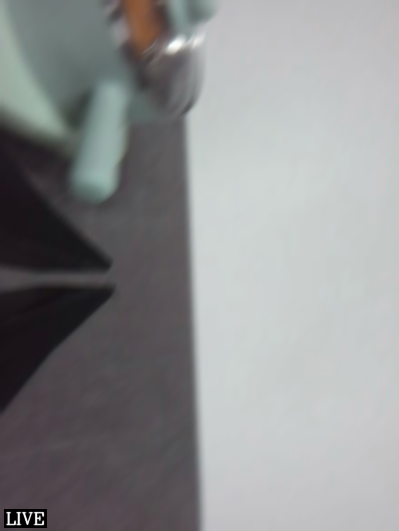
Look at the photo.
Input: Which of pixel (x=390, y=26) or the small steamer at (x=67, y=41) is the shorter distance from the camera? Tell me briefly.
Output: The small steamer at (x=67, y=41), by the look of it.
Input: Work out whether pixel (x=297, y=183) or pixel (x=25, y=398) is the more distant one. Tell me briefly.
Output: Looks like pixel (x=297, y=183).
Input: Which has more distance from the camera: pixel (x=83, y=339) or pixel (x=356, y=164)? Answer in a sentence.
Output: I'd go with pixel (x=356, y=164).
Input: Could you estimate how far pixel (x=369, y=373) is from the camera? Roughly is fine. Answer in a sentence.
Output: It's about 626mm away.
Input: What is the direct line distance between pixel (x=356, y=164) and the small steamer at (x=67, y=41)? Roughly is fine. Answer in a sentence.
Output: It's about 504mm.
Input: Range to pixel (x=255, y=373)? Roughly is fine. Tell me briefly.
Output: 690mm from the camera.
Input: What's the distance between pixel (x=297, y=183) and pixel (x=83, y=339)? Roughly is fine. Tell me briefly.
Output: Around 440mm.
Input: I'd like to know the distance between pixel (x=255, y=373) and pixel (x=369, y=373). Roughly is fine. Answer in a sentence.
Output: That's roughly 177mm.
